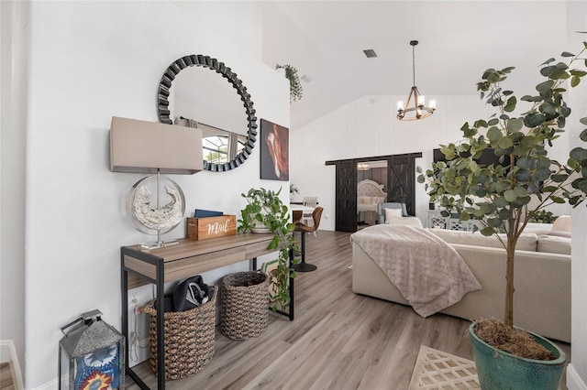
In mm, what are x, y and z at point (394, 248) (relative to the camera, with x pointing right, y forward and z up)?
(1026, 2555, -543)

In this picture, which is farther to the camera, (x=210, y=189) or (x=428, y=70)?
(x=428, y=70)

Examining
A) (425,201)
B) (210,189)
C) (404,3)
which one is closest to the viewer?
(210,189)

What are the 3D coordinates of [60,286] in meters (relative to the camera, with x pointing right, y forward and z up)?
(-1.28, 1.38, -0.50)

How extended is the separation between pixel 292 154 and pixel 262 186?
624cm

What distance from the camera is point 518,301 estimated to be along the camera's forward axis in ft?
6.78

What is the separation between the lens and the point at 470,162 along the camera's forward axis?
4.14 ft

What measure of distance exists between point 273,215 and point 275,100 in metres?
1.48

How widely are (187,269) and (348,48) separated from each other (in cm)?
458

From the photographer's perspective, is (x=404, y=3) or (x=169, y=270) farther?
(x=404, y=3)

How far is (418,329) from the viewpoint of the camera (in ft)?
7.07

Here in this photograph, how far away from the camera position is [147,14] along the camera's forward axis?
1767 millimetres

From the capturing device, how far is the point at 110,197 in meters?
1.58

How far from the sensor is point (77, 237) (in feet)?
4.74

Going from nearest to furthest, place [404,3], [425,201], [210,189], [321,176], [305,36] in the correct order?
[210,189] → [404,3] → [305,36] → [425,201] → [321,176]

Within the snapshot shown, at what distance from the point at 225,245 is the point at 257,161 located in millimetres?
1215

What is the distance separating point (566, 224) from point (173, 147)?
438cm

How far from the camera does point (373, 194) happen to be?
8688mm

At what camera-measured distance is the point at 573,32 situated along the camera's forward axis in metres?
1.47

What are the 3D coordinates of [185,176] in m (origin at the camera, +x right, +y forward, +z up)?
(-0.86, 2.01, 0.15)

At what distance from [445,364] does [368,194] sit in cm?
732

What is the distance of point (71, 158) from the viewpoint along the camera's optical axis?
1.42m

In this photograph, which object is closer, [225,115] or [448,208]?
[448,208]
